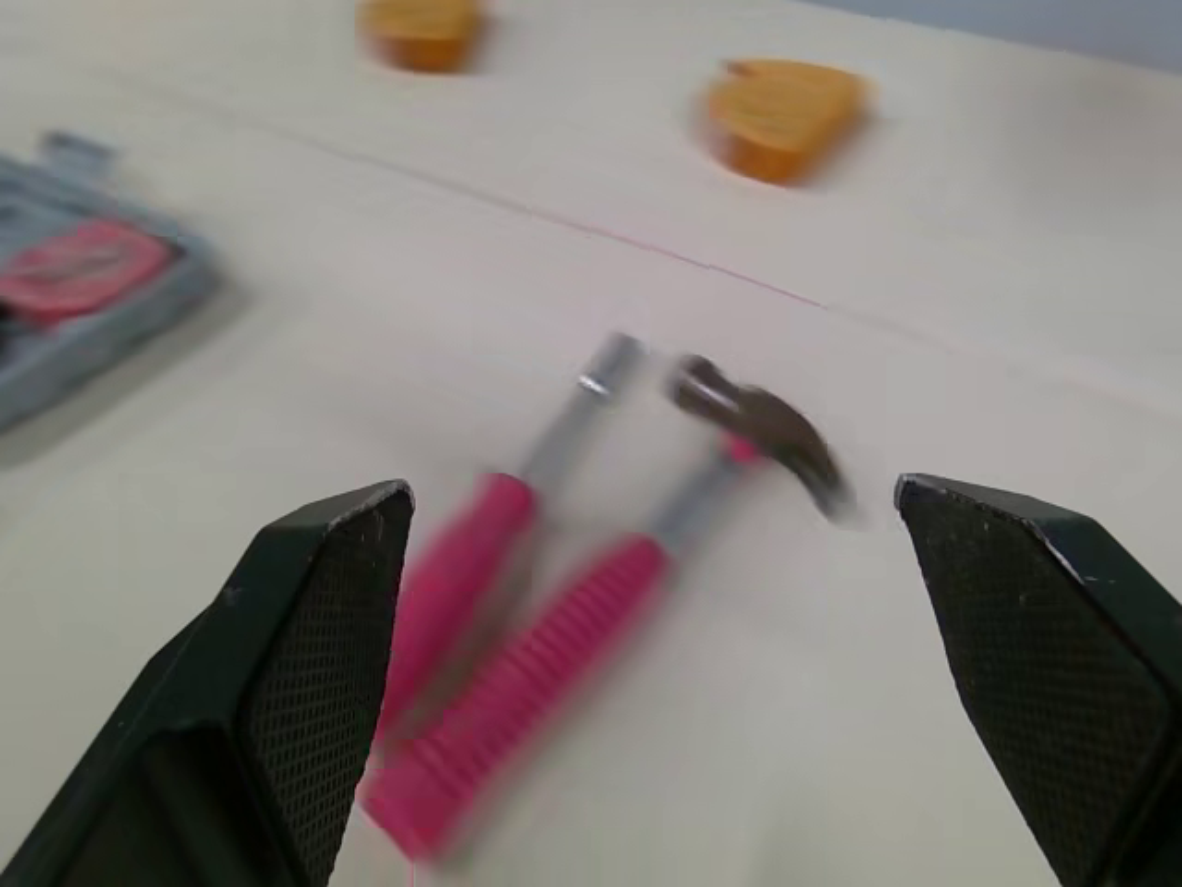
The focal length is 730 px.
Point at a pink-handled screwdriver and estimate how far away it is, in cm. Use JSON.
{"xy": [449, 581], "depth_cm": 19.6}
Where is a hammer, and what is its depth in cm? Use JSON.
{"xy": [429, 786], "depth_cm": 16.4}
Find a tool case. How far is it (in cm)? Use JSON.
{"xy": [100, 272], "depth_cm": 26.9}
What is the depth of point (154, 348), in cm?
26.3
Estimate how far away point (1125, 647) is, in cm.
6.0
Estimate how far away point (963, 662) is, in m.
0.086
